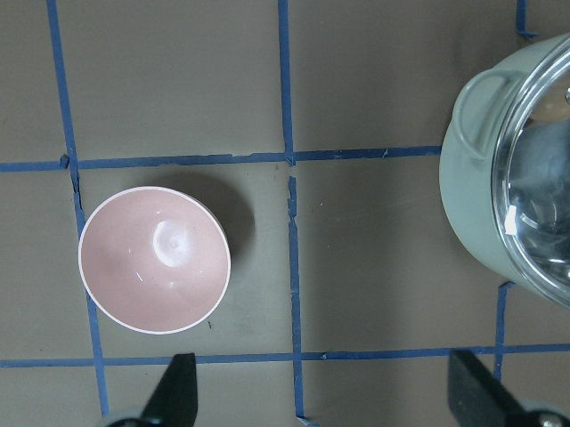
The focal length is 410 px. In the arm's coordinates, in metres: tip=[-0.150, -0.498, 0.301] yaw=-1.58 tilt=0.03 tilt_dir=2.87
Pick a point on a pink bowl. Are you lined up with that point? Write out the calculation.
Pink bowl: at (153, 260)
Spot straight below the gripper: (302, 228)
Error right in the picture ≈ -0.167 m
Error up in the picture ≈ -0.032 m
Picture right, in the arm's axes = (cos(yaw), sin(yaw)) = (cos(-1.58), sin(-1.58)) = (-0.009, -1.000)
Picture up, in the arm's axes = (-sin(yaw), cos(yaw)) = (1.000, -0.009)
Move = error right · picture right + error up · picture up = -0.167 · (-0.009, -1.000) + (-0.032) · (1.000, -0.009) = (-0.030, 0.167) m
Goal = tip + move = (-0.150, -0.498) + (-0.030, 0.167) = (-0.180, -0.331) m
Length of the move = √((-0.030)² + 0.167²) = 0.170 m
Lined up (within 0.02 m)? 0.170 ≥ 0.02, so no
